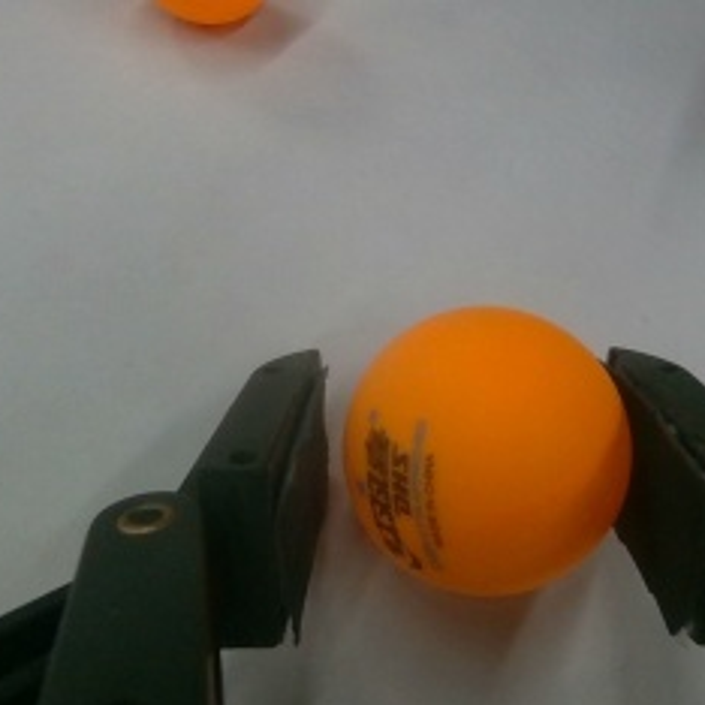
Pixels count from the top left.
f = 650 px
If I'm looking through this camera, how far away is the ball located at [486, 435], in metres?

0.065 m

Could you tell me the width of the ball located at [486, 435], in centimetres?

3.2 cm

